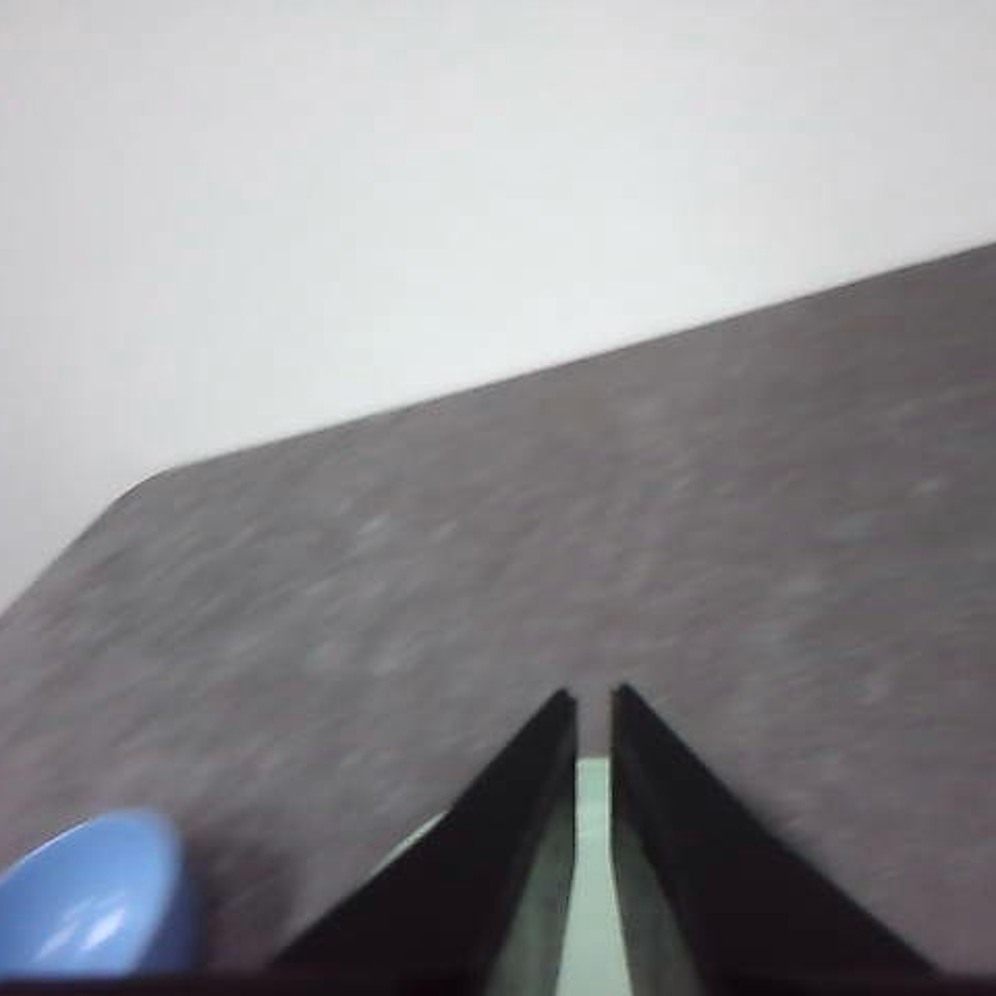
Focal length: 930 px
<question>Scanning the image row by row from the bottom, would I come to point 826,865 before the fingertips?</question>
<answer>yes</answer>
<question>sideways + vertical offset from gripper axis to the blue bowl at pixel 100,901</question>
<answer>23.8 cm left, then 27.7 cm down</answer>
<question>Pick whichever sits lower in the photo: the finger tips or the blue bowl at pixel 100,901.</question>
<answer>the blue bowl at pixel 100,901</answer>
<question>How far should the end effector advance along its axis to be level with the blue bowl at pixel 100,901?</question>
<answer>25.0 cm</answer>
